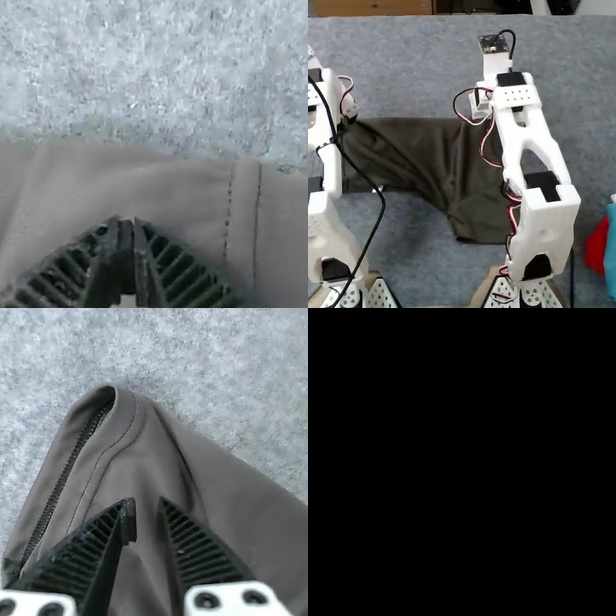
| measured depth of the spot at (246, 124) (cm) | 16.1 |
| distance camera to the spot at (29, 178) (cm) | 16.0 |
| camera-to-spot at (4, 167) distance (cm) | 16.2 |
